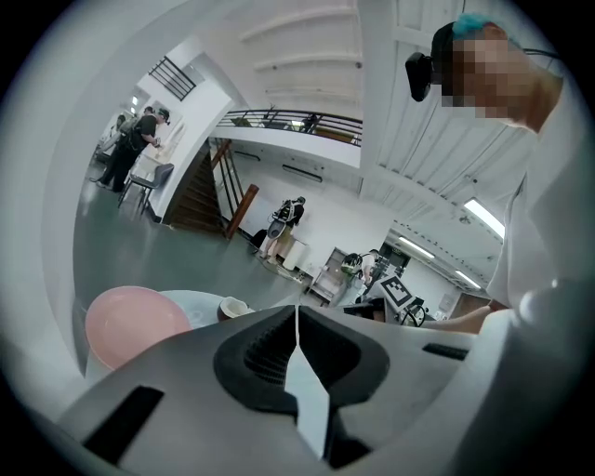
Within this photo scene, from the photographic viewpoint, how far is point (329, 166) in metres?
3.063

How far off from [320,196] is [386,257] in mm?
3597

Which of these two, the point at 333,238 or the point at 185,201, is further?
the point at 333,238

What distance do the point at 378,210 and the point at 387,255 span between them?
102.35 inches

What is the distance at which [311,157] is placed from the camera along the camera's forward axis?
2684 mm

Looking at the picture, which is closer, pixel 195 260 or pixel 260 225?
pixel 195 260

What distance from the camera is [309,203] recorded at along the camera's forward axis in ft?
12.276

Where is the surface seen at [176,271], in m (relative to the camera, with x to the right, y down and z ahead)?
(-1.151, 0.327, 1.076)

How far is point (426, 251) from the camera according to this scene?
318.7 cm

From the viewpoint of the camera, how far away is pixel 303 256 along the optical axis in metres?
3.611

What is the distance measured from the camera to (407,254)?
14.532ft

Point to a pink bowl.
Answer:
(129,320)

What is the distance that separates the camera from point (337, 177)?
130.16 inches

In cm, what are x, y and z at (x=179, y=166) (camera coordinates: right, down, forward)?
(-156.3, -93.4, 143.7)

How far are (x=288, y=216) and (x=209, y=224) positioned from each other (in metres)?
1.676

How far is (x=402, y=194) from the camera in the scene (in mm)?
2426

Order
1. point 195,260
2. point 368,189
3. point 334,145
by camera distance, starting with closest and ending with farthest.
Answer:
point 195,260, point 334,145, point 368,189

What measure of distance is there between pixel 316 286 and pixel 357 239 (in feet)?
5.011
